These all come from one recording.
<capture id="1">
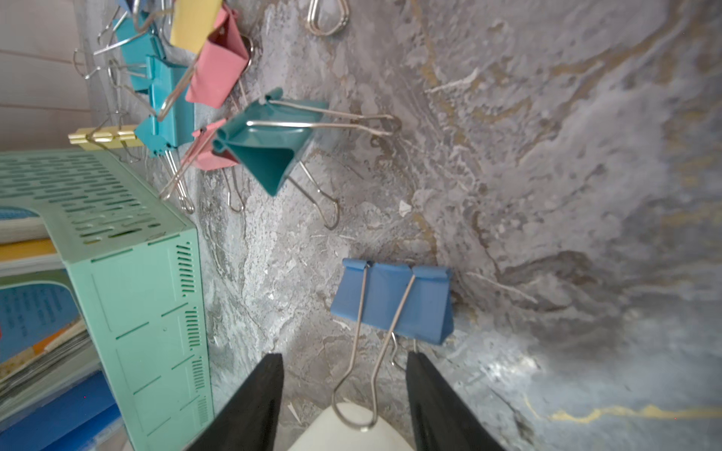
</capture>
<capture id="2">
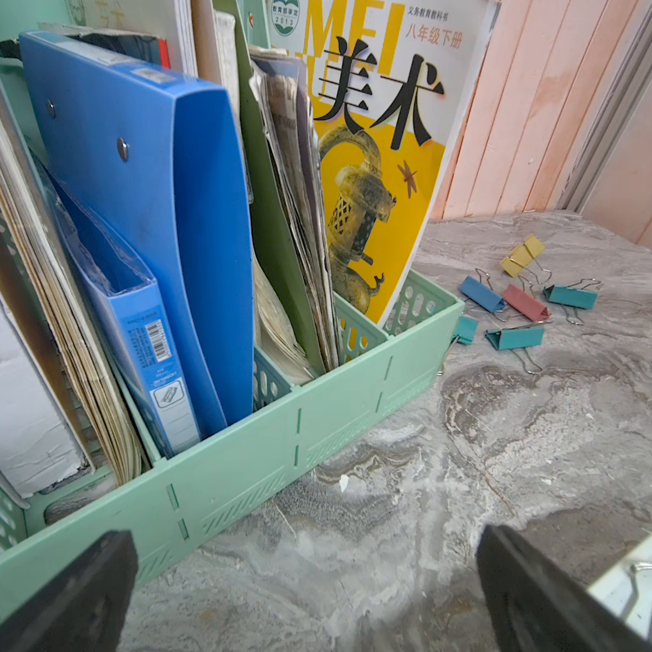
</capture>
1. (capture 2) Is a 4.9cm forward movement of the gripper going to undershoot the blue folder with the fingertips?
Yes
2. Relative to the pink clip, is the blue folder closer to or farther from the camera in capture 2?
Closer
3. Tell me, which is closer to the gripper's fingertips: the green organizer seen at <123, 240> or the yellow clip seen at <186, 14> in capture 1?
The yellow clip
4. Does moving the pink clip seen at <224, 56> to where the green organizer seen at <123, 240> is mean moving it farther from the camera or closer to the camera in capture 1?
Farther
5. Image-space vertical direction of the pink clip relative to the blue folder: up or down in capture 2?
Down
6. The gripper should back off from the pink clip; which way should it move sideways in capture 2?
Left
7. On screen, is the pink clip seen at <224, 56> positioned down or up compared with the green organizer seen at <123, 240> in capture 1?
Up
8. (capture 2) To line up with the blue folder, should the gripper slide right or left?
Left
